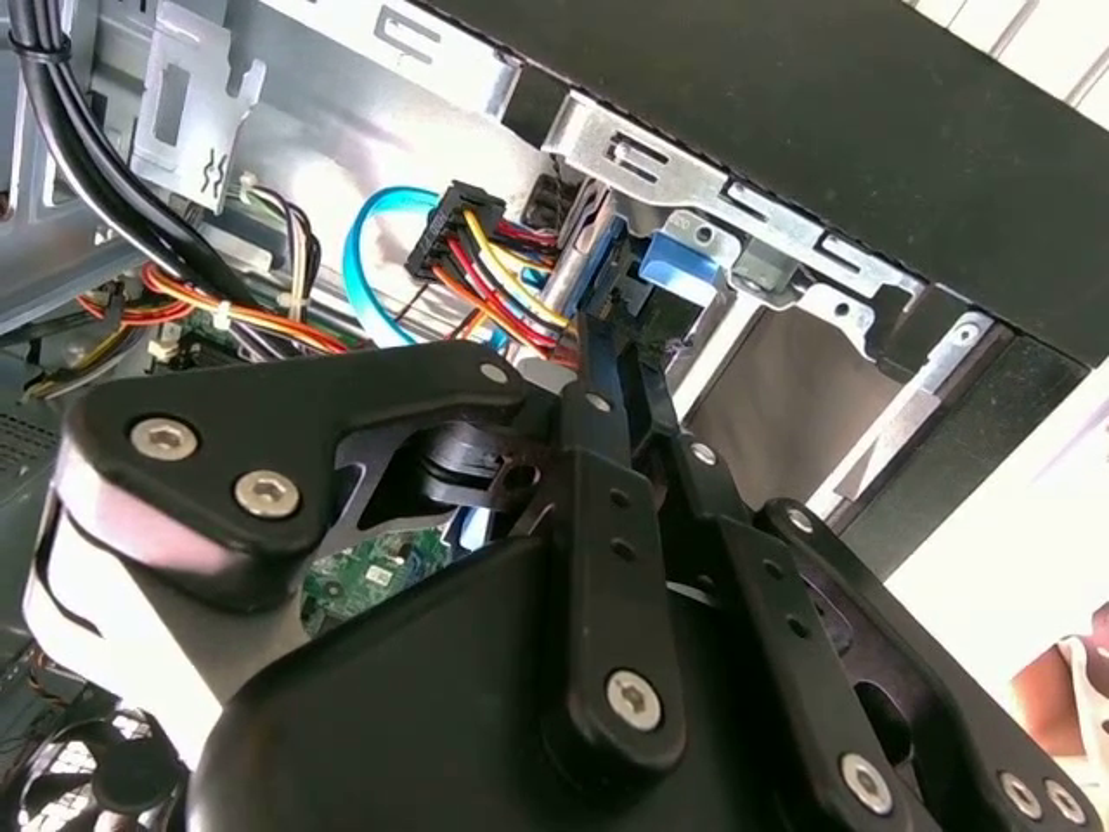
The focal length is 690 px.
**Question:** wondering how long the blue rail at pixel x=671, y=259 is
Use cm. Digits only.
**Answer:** 1.7

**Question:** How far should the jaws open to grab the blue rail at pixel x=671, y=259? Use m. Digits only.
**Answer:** 0.010

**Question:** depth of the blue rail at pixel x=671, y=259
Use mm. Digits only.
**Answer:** 148

